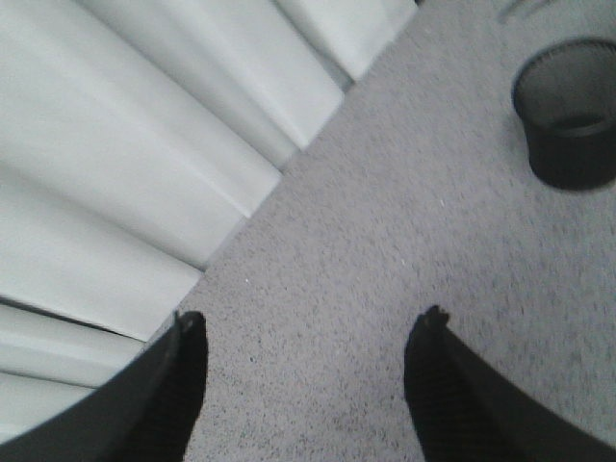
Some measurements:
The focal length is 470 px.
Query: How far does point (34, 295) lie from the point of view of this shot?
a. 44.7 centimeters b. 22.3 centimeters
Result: a.
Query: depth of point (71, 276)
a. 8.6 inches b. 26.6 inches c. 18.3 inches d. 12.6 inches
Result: c.
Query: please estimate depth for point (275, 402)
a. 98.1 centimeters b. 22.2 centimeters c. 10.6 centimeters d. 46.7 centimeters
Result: d.
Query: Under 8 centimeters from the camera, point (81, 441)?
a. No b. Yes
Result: b.
